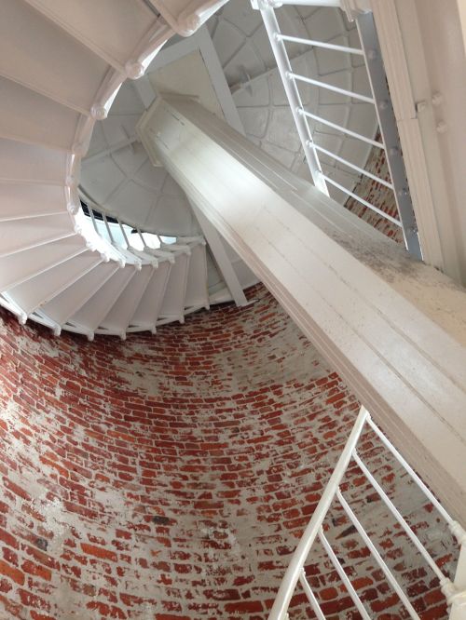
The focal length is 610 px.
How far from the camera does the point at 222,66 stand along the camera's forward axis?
566 cm

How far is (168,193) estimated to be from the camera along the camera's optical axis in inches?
249

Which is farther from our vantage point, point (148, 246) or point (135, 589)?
point (148, 246)

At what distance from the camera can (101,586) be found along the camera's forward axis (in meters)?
3.65

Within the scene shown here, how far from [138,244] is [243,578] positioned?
383 cm

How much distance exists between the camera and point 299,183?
10.5 feet

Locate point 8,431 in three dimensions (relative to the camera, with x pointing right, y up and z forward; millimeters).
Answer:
(-1502, -815, 4074)

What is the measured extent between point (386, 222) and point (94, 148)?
2.89 meters

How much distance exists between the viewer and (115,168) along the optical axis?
6.09 meters

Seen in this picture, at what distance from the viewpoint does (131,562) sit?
3918mm

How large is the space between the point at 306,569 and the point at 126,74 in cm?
325

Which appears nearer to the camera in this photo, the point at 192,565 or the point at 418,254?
the point at 418,254

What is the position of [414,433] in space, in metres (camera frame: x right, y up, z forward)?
(0.53, -0.36, 1.78)

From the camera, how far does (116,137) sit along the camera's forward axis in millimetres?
5852

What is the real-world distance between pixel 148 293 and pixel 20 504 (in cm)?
262

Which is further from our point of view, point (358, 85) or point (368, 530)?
point (358, 85)

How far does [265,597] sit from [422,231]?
2771 millimetres

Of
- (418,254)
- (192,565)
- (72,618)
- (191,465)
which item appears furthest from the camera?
(191,465)

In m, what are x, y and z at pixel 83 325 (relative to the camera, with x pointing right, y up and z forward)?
(-1.37, -0.14, 5.55)

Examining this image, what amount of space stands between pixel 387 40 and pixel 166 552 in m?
3.44

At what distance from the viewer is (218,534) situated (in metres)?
4.36

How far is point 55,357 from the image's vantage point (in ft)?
16.6

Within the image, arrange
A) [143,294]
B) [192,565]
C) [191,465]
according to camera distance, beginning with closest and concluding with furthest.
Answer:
1. [192,565]
2. [191,465]
3. [143,294]
